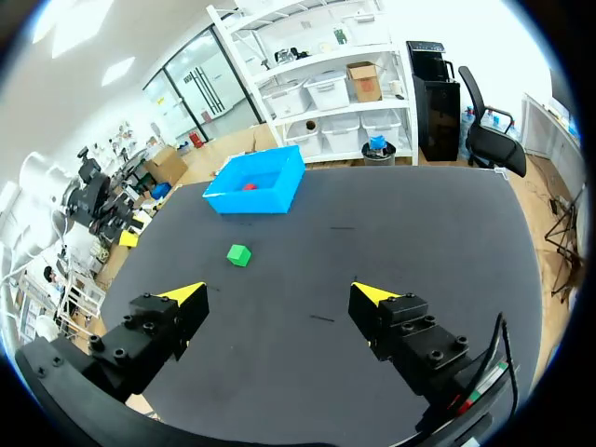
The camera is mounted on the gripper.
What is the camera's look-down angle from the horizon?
roughly 46°
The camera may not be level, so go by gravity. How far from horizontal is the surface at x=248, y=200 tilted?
roughly 88°
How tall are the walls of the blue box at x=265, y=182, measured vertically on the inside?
roughly 69 mm
